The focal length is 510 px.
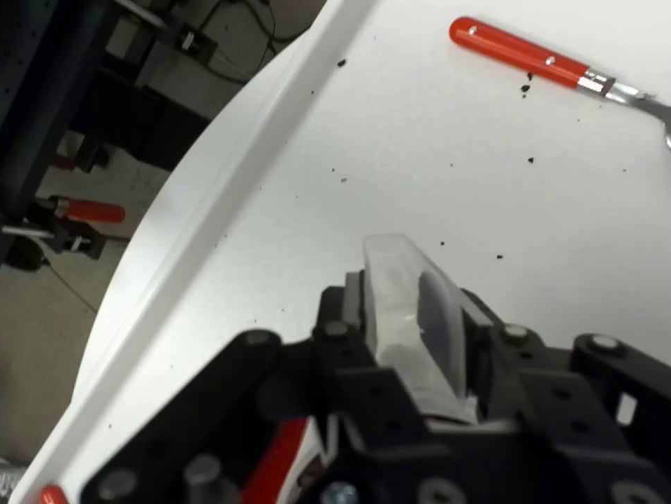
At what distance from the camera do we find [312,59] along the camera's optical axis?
360mm

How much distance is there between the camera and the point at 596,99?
0.980 ft

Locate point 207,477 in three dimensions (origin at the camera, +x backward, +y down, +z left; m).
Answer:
(-0.083, 0.037, 0.021)

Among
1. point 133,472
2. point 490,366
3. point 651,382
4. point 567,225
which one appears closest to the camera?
point 133,472

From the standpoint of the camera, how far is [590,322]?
0.955 ft

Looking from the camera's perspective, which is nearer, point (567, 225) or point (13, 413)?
point (567, 225)

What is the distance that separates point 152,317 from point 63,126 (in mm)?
169

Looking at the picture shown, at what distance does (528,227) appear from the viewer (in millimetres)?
308

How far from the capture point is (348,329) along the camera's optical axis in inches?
5.17

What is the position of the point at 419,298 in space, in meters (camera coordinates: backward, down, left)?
(-0.157, 0.014, -0.025)

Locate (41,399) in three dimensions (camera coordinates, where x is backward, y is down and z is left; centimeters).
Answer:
(-165.1, 49.3, 98.3)

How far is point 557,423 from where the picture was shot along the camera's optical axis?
0.09 metres

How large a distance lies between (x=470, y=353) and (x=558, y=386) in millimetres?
47

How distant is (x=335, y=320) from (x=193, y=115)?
1.661ft

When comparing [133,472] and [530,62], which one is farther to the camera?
[530,62]

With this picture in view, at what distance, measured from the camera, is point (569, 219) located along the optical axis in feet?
0.98

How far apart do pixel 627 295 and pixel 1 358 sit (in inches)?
79.57

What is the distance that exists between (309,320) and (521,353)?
24.4 centimetres

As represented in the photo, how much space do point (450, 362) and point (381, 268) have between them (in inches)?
1.62

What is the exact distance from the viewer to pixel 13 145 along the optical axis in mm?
403

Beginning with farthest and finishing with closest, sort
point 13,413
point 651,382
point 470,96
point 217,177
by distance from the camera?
point 13,413 → point 217,177 → point 470,96 → point 651,382

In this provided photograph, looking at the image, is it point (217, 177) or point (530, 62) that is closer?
point (530, 62)

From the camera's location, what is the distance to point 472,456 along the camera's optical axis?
0.09m
